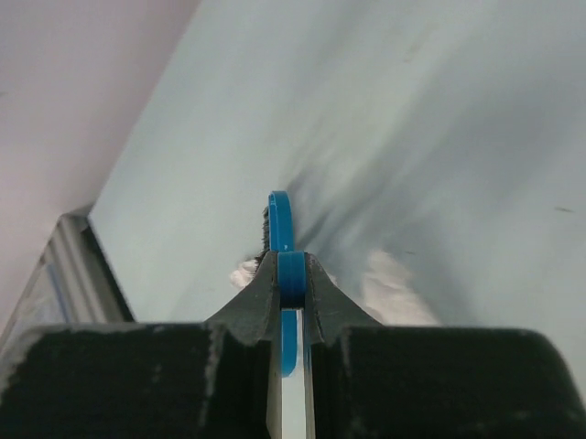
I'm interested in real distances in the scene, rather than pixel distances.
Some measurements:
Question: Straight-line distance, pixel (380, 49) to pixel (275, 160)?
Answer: About 4.0 inches.

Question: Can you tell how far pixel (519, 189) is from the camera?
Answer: About 6.6 inches.

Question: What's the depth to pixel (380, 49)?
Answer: About 8.9 inches.

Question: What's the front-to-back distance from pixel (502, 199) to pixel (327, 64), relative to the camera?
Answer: About 3.1 inches.

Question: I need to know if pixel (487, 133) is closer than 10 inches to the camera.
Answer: Yes.

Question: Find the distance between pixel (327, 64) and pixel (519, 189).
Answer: About 5.9 inches.

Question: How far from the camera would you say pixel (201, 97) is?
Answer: About 13.0 inches.

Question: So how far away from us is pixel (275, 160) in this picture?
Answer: About 10.3 inches.

